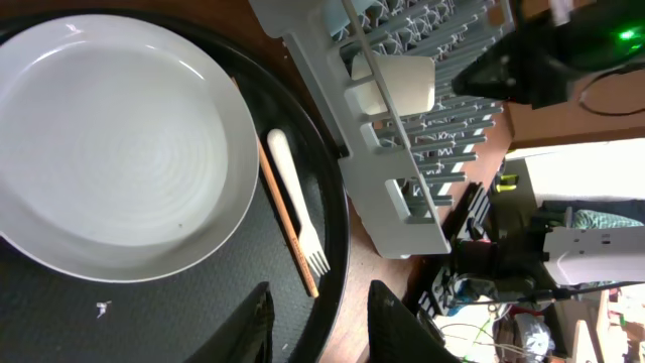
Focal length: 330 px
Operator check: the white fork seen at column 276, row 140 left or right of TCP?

Left.

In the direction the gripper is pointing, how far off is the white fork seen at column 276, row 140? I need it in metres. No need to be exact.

0.25 m.

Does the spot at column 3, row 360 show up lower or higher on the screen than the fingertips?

Lower.

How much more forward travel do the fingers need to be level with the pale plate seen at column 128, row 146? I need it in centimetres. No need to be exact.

16 cm.

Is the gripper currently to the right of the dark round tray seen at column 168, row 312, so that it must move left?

Yes.

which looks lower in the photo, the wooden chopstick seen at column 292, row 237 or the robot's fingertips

The robot's fingertips.

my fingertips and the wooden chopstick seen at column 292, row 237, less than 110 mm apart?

No.

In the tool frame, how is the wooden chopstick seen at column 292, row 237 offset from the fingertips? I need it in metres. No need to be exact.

0.03 m to the left, then 0.13 m down, then 0.21 m forward.

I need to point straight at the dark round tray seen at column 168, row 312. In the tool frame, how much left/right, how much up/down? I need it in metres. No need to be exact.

0.12 m to the left, then 0.13 m down.

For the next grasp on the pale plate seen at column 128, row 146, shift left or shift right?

Left.

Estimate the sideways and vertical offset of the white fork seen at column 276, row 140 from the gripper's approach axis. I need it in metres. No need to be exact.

0.05 m to the left, then 0.04 m down.

